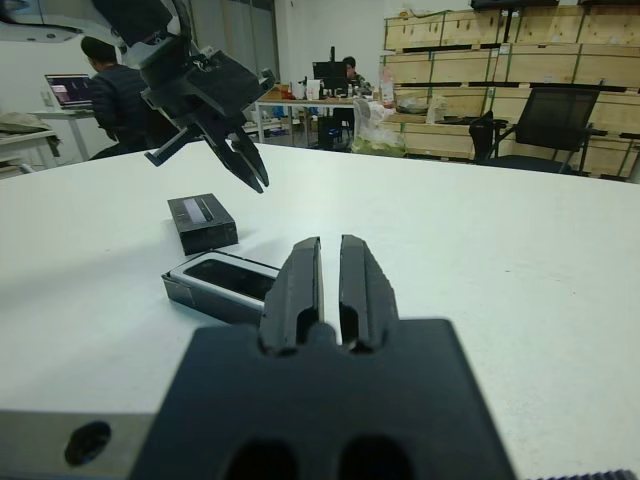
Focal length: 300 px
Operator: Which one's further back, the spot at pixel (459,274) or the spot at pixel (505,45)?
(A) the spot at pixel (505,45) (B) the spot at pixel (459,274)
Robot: A
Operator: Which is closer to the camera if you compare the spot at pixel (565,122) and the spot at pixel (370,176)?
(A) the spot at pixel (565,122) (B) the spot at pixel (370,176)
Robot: B
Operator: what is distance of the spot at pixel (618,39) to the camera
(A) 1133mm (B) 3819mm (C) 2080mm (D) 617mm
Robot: C
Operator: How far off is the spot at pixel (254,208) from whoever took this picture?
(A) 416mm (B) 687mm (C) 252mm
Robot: A
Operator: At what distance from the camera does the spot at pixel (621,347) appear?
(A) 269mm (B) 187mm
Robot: B
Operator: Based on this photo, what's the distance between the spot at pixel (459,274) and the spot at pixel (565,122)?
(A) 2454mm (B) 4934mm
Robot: A
